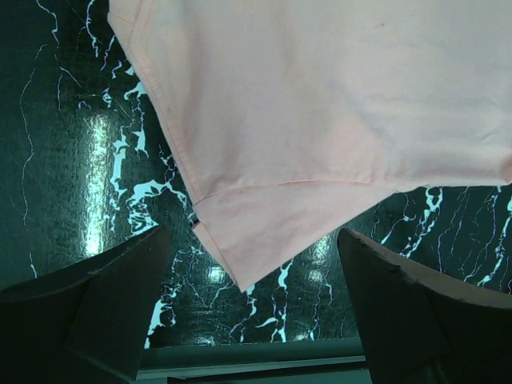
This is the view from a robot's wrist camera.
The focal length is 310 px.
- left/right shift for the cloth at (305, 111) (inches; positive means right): +1.7
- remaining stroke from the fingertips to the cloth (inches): 5.9
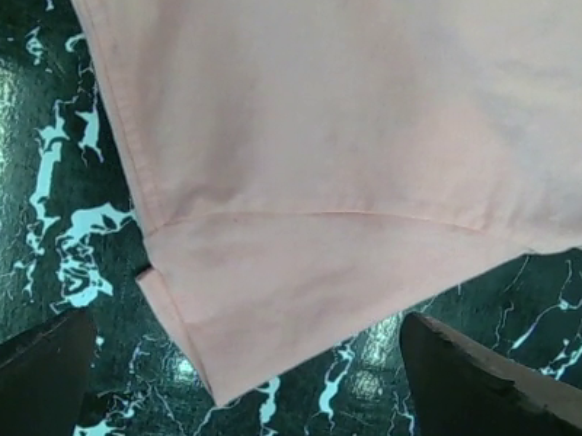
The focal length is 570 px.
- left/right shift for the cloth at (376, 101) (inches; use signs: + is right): +2.3
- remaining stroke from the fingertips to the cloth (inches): 5.6
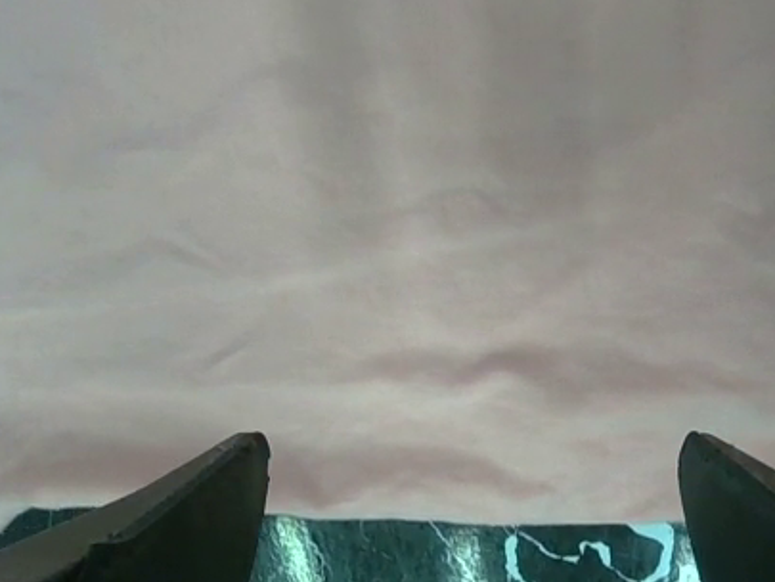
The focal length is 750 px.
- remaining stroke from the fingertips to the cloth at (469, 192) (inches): 3.3
